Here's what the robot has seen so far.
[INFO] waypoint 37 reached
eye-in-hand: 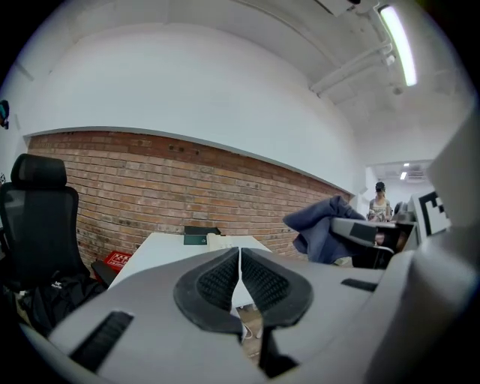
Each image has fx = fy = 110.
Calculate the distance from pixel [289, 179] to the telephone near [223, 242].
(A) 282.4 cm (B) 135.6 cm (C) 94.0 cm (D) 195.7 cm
C
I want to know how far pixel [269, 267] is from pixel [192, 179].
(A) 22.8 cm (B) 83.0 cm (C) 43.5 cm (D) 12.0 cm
B
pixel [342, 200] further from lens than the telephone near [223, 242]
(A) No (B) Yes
A
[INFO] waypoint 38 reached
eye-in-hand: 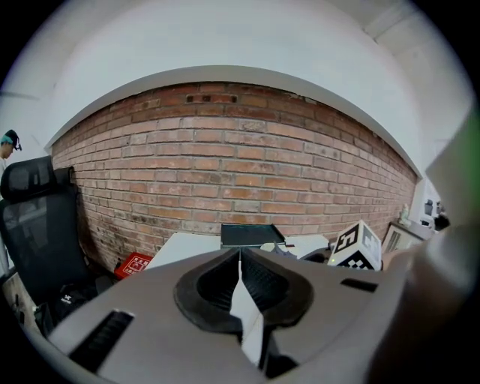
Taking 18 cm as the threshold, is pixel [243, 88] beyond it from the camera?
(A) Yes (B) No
A
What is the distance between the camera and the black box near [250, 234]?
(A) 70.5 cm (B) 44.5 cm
B
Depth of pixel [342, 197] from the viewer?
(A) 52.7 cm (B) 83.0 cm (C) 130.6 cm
A
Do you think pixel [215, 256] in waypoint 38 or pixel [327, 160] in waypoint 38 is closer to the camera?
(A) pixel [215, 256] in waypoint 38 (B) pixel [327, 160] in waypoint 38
A
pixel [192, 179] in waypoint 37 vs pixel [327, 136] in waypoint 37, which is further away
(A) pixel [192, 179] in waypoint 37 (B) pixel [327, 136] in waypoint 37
B
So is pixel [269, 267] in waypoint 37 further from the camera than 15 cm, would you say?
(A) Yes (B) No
B
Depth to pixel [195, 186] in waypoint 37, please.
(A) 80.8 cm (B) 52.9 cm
A
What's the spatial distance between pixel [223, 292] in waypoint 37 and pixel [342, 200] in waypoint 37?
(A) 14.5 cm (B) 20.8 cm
B
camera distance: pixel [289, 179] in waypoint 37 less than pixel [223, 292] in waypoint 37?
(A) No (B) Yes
A
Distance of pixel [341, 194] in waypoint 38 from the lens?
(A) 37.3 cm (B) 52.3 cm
B
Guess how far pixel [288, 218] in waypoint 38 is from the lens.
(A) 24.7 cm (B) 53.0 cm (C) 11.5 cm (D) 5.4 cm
B
